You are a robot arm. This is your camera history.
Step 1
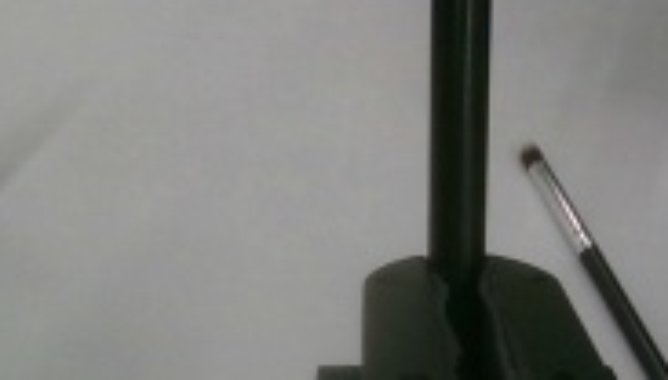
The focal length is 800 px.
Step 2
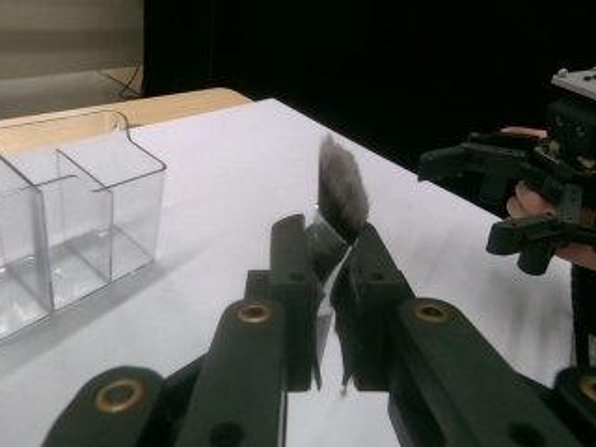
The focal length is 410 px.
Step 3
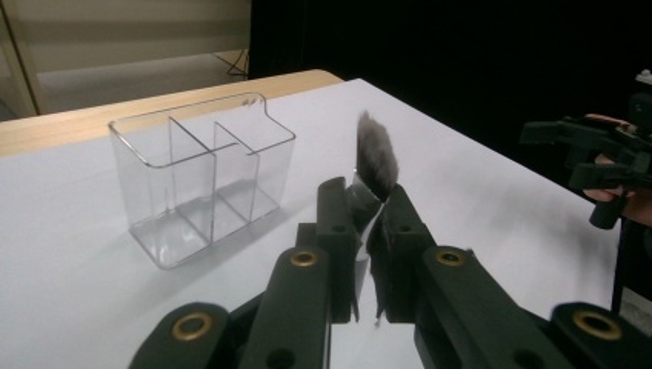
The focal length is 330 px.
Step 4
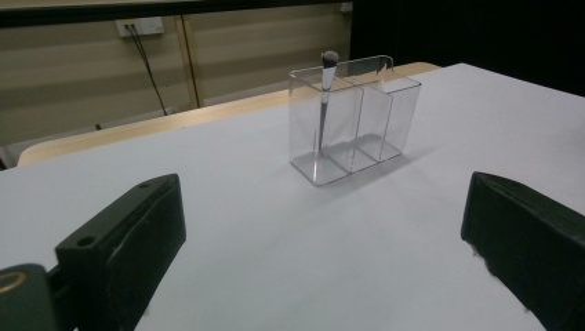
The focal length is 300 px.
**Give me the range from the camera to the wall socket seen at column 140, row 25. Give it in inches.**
About 47.1 inches

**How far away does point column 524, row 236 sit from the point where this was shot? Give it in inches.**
About 2.8 inches

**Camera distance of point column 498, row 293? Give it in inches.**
About 8.2 inches

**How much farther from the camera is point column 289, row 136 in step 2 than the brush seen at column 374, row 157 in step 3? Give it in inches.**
19.1 inches

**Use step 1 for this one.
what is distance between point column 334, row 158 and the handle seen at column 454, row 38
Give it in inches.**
About 8.2 inches

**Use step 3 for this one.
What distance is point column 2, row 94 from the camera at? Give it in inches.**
About 50.7 inches

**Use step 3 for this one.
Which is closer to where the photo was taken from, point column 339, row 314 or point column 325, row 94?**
Point column 339, row 314

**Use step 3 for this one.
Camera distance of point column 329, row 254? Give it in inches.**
About 3.0 inches

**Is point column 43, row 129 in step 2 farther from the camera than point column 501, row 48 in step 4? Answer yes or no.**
No

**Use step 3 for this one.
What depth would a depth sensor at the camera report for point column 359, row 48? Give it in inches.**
About 51.5 inches

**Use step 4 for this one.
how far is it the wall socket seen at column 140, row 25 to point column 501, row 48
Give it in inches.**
About 54.1 inches

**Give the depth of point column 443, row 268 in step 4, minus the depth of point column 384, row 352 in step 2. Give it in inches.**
5.7 inches

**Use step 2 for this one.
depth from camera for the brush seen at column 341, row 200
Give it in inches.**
About 3.5 inches

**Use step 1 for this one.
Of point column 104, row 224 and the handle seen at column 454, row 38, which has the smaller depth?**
The handle seen at column 454, row 38

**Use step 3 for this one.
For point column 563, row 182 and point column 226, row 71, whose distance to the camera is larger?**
Point column 226, row 71

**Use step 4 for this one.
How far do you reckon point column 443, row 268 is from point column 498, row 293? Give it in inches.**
About 1.5 inches

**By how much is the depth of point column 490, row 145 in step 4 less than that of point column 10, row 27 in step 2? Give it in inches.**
35.4 inches

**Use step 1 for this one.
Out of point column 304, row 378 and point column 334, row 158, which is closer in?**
Point column 304, row 378

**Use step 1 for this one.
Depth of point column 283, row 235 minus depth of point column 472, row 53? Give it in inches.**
About 7.3 inches

